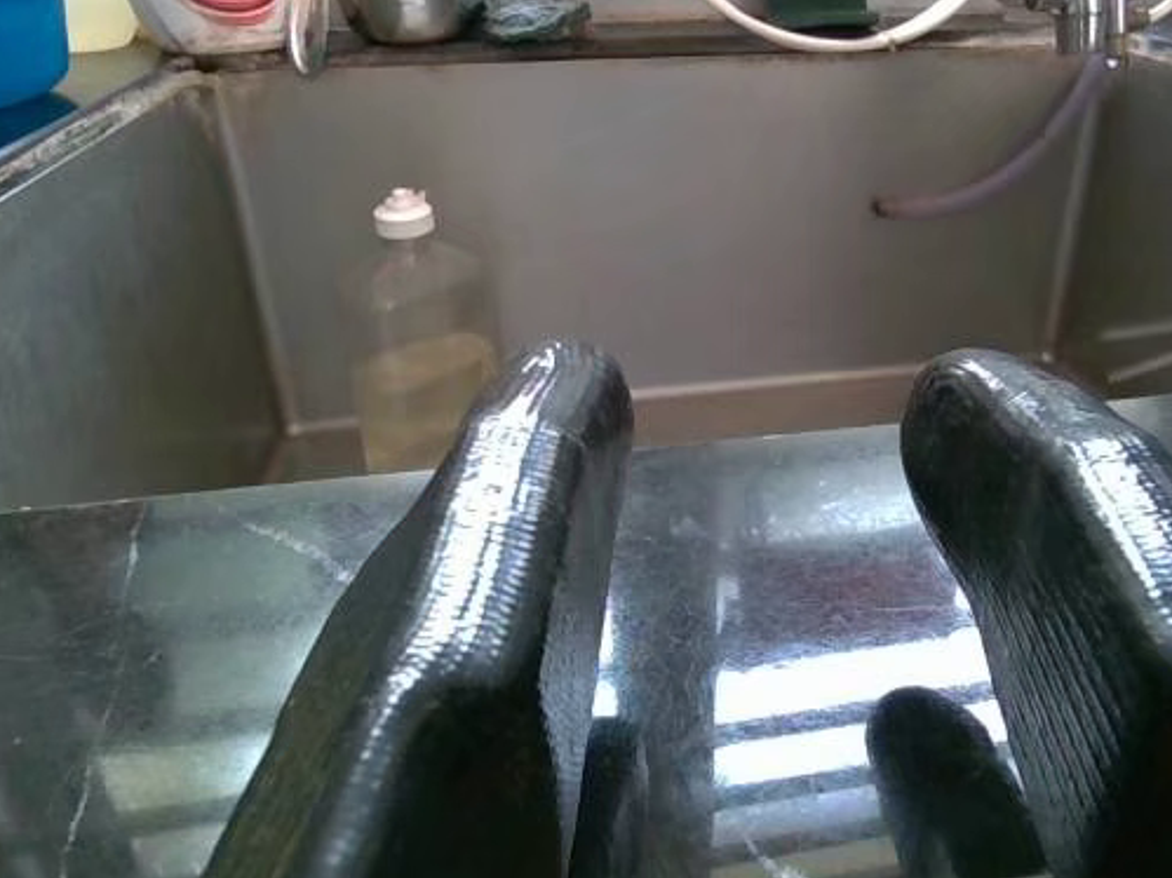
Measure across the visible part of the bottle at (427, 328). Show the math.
Real span ~ 6.7 cm
Edges: (363, 330), (490, 327)
Span in the image = sqrt((490 - 363)**2 + (330 - 327)**2) = 127 px
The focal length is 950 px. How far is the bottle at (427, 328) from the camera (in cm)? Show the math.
Distance from the camera = focal length * real span / span in the image = 950 * 6.7 / 127 = 50.1 cm
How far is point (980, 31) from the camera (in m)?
0.57
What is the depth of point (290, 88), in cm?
49.7
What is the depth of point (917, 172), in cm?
58.9
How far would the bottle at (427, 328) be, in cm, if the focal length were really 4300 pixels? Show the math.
Distance from the camera = focal length * real span / span in the image = 4300 * 6.7 / 127 = 226.9 cm
